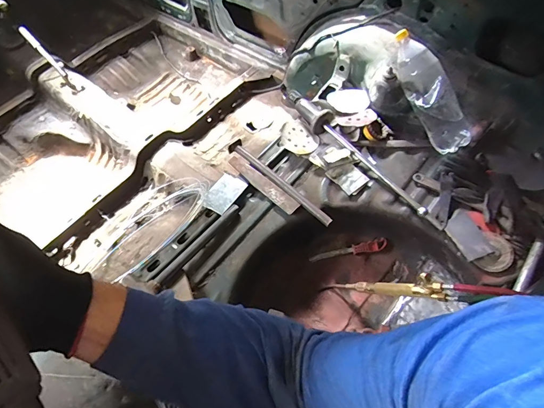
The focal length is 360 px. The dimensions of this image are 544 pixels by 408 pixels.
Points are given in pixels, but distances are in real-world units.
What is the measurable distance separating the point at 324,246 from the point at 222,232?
0.961ft

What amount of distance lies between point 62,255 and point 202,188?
23.00 inches

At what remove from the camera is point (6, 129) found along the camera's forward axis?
163.2 centimetres

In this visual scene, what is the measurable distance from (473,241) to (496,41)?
1.644 feet

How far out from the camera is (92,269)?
1206 millimetres

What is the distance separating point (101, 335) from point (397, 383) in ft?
0.807

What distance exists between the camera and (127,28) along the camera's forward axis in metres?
2.015

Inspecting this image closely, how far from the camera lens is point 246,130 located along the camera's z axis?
4.794ft

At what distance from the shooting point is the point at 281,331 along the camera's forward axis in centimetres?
36.1

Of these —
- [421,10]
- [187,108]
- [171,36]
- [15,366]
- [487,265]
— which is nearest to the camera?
[15,366]

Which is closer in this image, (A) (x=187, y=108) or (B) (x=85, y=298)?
(B) (x=85, y=298)

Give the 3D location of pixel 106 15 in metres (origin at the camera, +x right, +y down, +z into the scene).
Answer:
(-0.889, -1.007, 1.948)

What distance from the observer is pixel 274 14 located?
1355mm

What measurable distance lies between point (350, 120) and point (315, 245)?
14.51 inches

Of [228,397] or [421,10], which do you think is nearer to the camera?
[228,397]

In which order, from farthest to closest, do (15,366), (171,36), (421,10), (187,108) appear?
(171,36), (187,108), (421,10), (15,366)

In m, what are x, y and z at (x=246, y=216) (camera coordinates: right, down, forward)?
(-0.070, 0.033, 0.976)

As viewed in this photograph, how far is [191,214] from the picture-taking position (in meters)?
0.986

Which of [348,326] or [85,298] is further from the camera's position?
[348,326]

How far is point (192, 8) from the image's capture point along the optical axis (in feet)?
5.528

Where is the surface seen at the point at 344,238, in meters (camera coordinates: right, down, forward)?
(0.203, 0.096, 1.017)

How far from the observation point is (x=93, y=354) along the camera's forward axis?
0.318 meters

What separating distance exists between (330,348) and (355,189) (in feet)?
2.236
